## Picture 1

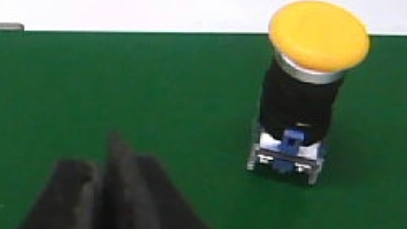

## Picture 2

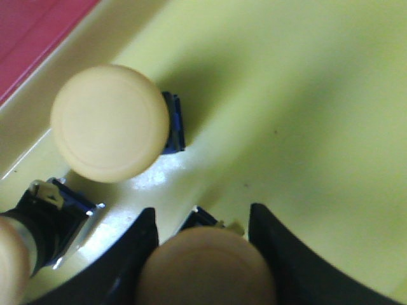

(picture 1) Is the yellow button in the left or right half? right
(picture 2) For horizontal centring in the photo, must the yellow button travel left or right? right
